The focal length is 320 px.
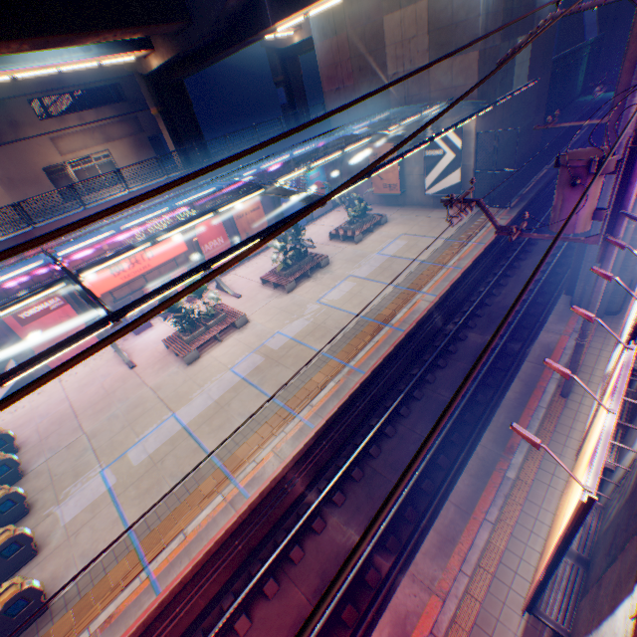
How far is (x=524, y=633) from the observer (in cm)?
638

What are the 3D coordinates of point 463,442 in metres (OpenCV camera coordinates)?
(5.03, 4.30, 11.06)

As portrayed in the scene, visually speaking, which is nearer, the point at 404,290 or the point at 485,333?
the point at 485,333

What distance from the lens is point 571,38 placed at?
48.5 m

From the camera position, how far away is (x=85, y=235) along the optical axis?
14.0m

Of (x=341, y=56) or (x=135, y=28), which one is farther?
(x=341, y=56)

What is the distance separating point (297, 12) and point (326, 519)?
831 inches

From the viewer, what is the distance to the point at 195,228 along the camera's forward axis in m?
19.2

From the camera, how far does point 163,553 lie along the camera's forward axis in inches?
360

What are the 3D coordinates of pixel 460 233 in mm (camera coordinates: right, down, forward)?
(9157, -5494, 20562)

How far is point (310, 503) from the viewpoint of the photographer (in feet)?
34.6

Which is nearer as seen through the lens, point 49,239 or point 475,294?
point 49,239

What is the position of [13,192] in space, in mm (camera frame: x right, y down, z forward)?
(-28061, -11581, 29297)

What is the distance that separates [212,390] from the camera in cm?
1409

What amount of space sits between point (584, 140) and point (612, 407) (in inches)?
1518

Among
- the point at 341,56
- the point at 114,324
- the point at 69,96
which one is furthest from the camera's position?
the point at 69,96

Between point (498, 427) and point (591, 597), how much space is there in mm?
5281

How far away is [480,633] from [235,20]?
25916 mm

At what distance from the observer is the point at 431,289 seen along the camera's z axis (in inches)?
648

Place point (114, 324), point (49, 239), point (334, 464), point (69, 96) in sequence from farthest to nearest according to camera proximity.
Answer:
point (69, 96)
point (334, 464)
point (114, 324)
point (49, 239)

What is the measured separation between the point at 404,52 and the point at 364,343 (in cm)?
1960

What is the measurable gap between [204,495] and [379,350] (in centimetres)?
839

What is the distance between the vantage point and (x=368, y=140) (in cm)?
1583
